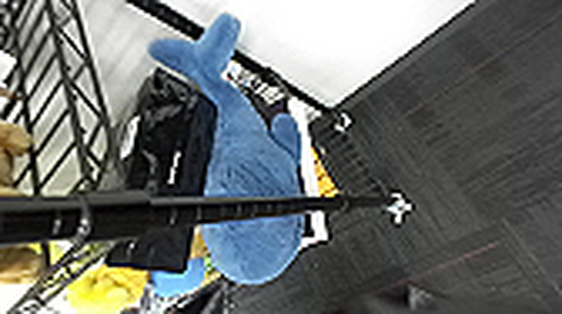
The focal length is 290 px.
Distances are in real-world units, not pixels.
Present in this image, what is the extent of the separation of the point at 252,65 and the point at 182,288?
517mm

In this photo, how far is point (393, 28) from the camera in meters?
0.839

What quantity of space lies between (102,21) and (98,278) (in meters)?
0.538

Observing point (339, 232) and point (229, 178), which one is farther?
point (339, 232)

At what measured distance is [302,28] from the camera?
67.4cm

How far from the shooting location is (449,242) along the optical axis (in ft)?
3.028

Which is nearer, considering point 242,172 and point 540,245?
point 242,172

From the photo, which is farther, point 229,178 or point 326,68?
point 326,68

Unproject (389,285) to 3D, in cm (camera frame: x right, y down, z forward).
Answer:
(40.2, 43.5, 100.3)

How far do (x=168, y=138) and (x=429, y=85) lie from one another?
90.8 cm

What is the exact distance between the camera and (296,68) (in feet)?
2.576

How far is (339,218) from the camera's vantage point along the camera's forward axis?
3.673 feet

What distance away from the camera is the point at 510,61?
885 mm

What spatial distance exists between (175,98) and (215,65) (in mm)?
84

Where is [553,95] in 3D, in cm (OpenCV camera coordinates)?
(79.8, -18.4, 82.3)

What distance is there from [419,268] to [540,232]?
341 millimetres

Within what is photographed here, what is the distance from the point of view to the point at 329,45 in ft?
2.529

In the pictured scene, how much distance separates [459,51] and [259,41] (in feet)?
2.354

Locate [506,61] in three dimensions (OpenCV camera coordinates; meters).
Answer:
(0.716, -0.300, 0.888)

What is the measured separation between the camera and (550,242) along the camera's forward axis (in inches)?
31.31

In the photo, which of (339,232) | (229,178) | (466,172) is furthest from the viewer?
(339,232)

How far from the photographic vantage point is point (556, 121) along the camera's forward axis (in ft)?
2.670

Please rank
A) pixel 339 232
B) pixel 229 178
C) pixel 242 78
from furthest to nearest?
1. pixel 339 232
2. pixel 242 78
3. pixel 229 178
